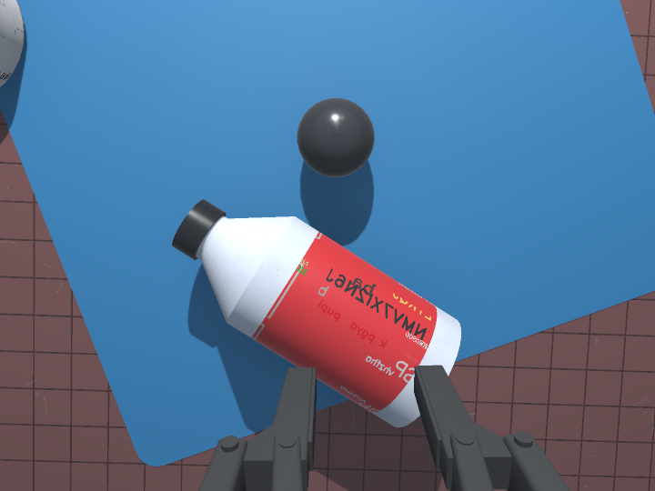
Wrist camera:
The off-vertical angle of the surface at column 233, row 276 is 53 degrees.
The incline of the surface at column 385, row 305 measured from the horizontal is 40 degrees.
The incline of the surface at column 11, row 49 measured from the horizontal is 90 degrees.
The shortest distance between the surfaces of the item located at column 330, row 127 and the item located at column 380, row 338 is 2.8 centimeters.
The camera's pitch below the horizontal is 86 degrees.
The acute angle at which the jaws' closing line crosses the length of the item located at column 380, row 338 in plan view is 34 degrees.
